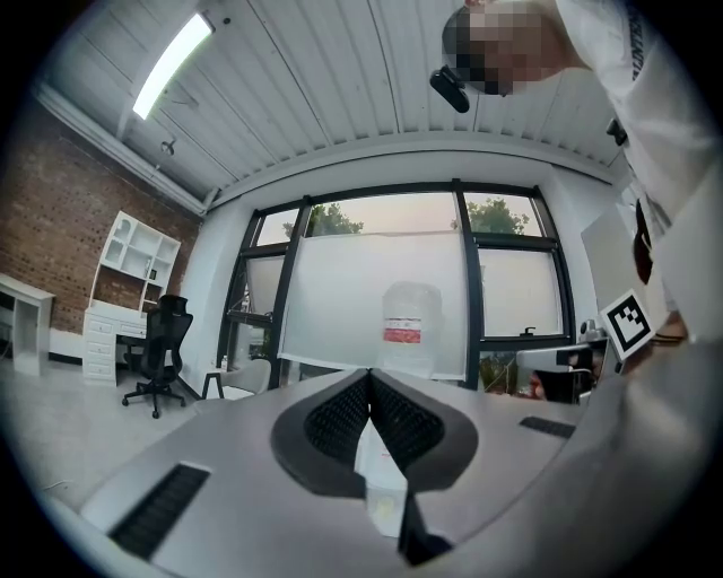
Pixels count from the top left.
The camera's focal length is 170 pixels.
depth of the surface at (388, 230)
about 1.58 m
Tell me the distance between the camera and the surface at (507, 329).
about 1.05 m
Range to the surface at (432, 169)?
about 1.41 m
